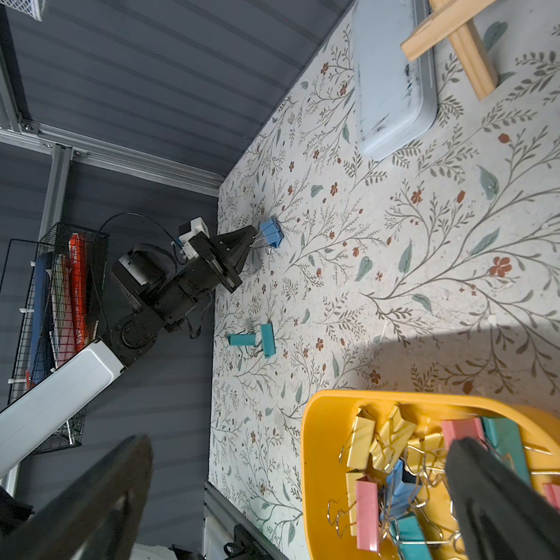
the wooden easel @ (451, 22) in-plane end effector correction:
right by 9.8 cm, up by 13.5 cm
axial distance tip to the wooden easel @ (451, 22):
19.6 cm
